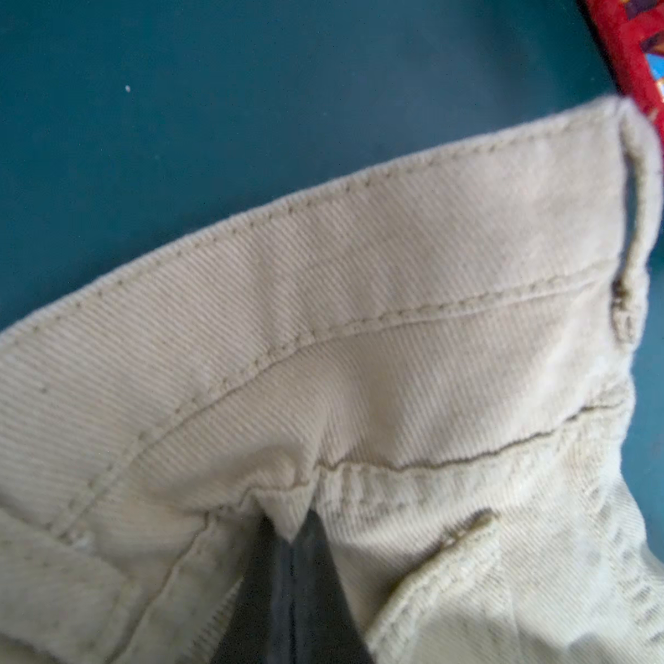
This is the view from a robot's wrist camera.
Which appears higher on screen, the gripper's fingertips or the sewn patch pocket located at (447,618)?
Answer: the gripper's fingertips
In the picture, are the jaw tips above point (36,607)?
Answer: yes
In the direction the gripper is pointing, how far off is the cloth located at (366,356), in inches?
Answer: 0.8in
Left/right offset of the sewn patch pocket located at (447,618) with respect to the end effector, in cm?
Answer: right 4.6cm
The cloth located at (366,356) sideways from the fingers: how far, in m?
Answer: right 0.019m
